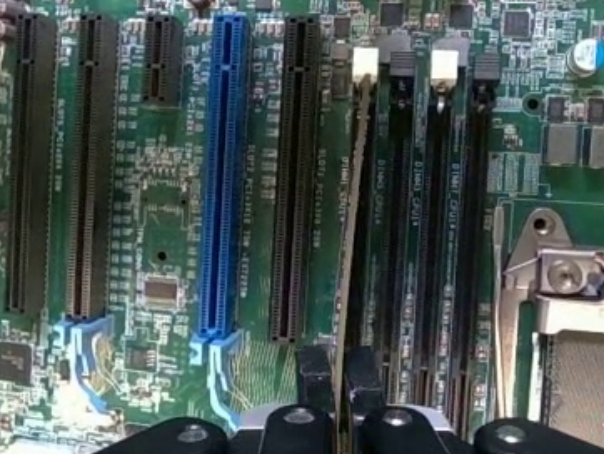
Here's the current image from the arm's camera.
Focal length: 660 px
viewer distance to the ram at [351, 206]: 17.7 centimetres.
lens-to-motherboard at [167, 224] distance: 19.5 centimetres.
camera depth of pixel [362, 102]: 17.2 centimetres.
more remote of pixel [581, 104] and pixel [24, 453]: Pixel [24, 453].
